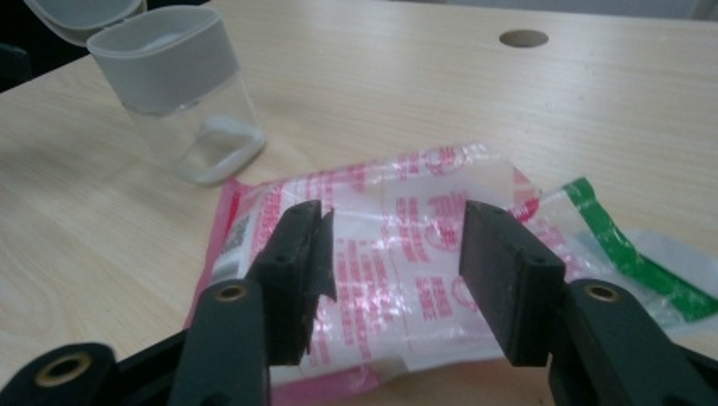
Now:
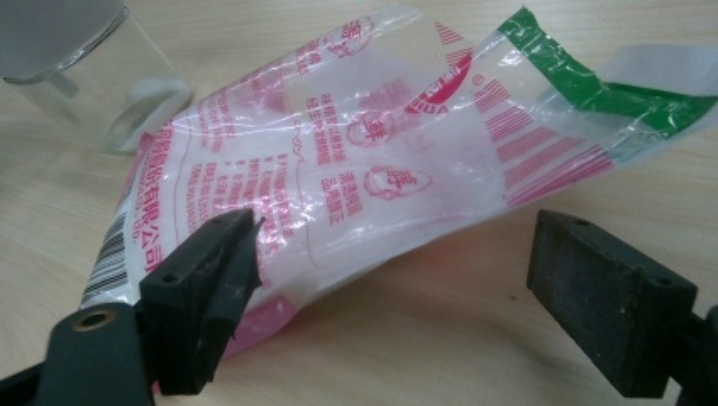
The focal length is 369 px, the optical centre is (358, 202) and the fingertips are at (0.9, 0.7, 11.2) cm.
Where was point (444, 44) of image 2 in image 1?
[516, 184]
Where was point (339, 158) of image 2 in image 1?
[423, 257]
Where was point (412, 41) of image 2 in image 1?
[492, 176]
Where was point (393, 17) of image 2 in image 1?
[481, 154]
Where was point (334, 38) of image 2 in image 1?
[432, 157]
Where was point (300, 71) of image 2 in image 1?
[399, 176]
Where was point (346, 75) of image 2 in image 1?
[436, 189]
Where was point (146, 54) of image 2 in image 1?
[238, 102]
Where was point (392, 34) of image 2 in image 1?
[478, 167]
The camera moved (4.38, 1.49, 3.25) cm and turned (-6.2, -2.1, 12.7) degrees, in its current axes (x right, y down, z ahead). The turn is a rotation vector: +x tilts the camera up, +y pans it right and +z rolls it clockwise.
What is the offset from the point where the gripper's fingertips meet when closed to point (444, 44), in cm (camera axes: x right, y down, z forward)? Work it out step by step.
In image 1: (516, 184)
Lens distortion: small
Without the rotation = (516, 184) rotated by (6.2, 2.1, -12.7) degrees = (522, 106)
Shift in x = 522 - 444 = 78 px
Pixels from centre = 522 - 358 = 164 px
Depth = (focal length * move right - pixels from centre * move ahead) / shift = (369 * 4.38 - 164 * 3.25) / 78 = (1616.22 - 533) / 78 = 1083.22 / 78 = 13.9 cm
Right of the camera = (x - centre x) * depth / focal length = (444 - 358) * 13.9 / 369 = 3.2 cm
Down from the camera = (y - centre y) * depth / focal length = (44 - 202) * 13.9 / 369 = -6.0 cm
Offset = (right, down, depth) - fingertips = (3.2, -6.0, 13.9) - (0.9, 0.7, 11.2) = (2.3, -6.7, 2.7) cm
Would closing now pinch that exact spot? no
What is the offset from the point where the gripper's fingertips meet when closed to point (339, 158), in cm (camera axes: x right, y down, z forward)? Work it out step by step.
In image 1: (423, 257)
Lens distortion: small
Without the rotation = (423, 257) rotated by (6.2, 2.1, -12.7) degrees = (442, 200)
Shift in x = 442 - 339 = 103 px
Pixels from centre = 442 - 358 = 84 px
Depth = (focal length * move right - pixels from centre * move ahead) / shift = (369 * 4.38 - 84 * 3.25) / 103 = (1616.22 - 273) / 103 = 1343.22 / 103 = 13.0 cm
Right of the camera = (x - centre x) * depth / focal length = (339 - 358) * 13.0 / 369 = -0.7 cm
Down from the camera = (y - centre y) * depth / focal length = (158 - 202) * 13.0 / 369 = -1.6 cm
Offset = (right, down, depth) - fingertips = (-0.7, -1.6, 13.0) - (0.9, 0.7, 11.2) = (-1.6, -2.3, 1.8) cm
Would closing now pinch that exact spot? no
